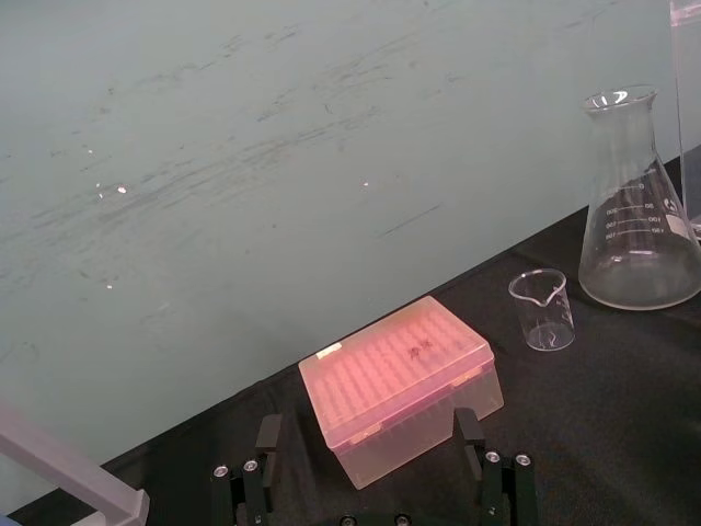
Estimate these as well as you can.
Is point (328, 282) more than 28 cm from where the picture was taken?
Yes.
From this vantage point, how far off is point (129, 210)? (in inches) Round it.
Relative to the camera, point (129, 210) sits at a depth of 22 in.
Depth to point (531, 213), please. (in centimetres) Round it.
Point (531, 213) is at a depth of 75 cm.
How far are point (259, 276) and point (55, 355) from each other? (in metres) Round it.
The real-world distance between point (259, 276) and point (55, 355) is approximately 0.29 m.
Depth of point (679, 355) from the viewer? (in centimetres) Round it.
From where the picture was taken, point (679, 355) is about 26 cm away.
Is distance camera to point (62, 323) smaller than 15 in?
No.
